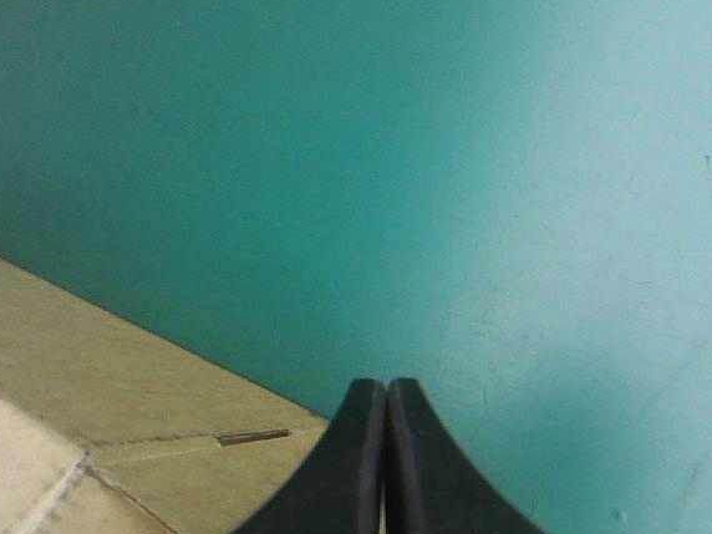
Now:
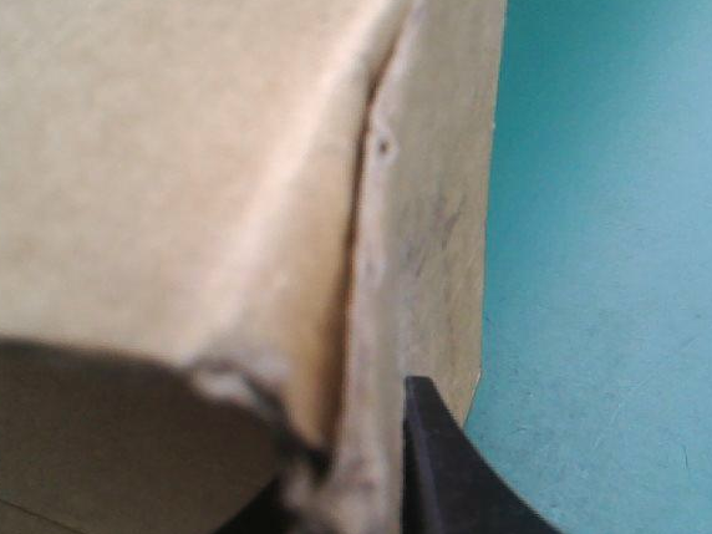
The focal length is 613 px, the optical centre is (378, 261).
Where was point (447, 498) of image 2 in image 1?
on the gripper
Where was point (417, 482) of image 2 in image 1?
on the gripper
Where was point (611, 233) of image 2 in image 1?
[430, 236]
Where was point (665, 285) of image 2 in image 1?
[468, 276]
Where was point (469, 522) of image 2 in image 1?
on the gripper
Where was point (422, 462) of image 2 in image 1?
on the gripper
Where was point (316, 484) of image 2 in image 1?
on the gripper
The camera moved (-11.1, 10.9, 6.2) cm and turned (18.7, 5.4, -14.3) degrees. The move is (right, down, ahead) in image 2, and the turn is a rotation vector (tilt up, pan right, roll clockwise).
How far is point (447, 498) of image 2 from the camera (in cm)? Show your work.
Same point in image 1: it moves with the camera, so can't triangulate
Depth by eye ≈ 7.8 cm
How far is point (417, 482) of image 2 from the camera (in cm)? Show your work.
Same point in image 1: it moves with the camera, so can't triangulate
Depth by eye ≈ 8.3 cm
